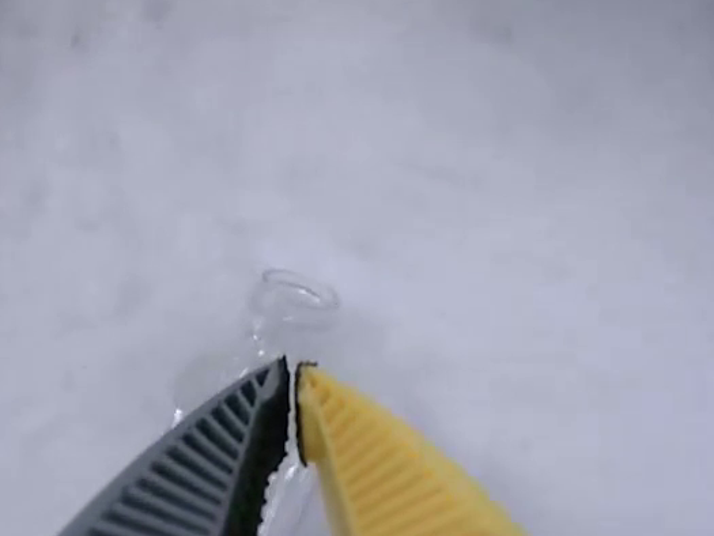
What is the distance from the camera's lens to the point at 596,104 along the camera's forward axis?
13.2 cm

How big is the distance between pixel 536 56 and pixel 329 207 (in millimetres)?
57

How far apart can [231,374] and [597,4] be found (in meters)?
0.12

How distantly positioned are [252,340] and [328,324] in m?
0.02

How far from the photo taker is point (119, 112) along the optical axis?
16.5 cm

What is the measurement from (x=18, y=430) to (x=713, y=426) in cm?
19.8

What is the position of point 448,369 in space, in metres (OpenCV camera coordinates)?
(0.022, 0.025, 0.152)

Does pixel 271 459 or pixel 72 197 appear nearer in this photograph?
pixel 271 459

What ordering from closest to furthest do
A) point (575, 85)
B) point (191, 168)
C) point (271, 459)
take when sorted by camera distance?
point (271, 459)
point (575, 85)
point (191, 168)

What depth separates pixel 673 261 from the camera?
0.13 meters

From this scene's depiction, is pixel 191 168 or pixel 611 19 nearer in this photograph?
pixel 611 19

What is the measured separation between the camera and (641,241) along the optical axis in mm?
135

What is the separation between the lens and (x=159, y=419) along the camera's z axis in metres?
0.18

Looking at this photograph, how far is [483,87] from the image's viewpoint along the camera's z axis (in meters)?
0.14

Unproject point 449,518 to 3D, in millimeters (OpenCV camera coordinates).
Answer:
(13, 37, 89)

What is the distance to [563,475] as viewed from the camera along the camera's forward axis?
0.15 metres

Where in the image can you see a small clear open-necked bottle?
(294,295)

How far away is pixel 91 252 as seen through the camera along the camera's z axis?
0.576 ft
